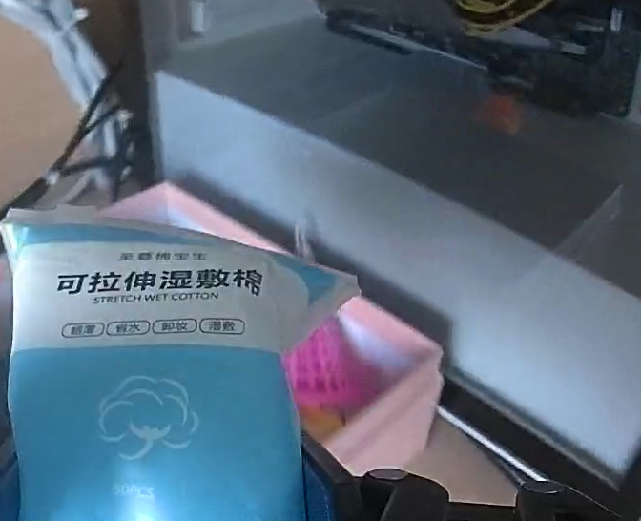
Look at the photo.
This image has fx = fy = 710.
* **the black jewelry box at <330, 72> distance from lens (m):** Not in the image
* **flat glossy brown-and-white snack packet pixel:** Not in view
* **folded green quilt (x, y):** Not found
